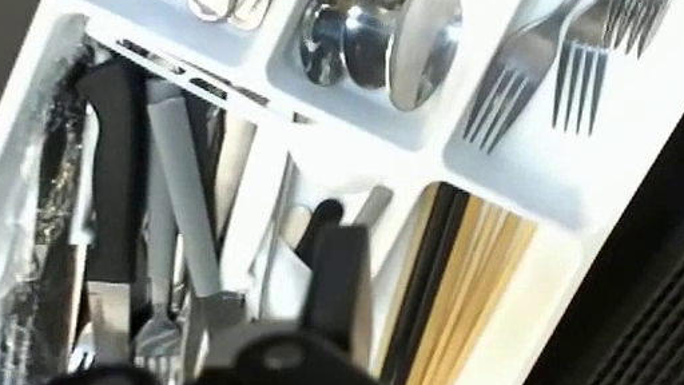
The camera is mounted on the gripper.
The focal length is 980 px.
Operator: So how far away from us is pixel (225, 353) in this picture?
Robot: Roughly 20.5 in from the viewpoint.
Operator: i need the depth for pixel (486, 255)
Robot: It's roughly 20.6 in from the lens.
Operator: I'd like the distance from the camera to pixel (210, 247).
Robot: Around 19.8 in.
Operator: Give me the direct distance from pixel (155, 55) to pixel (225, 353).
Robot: About 6.2 in.
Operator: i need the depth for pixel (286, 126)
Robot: Its depth is about 19.5 in.
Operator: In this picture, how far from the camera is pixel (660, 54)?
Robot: 18.7 in or so.
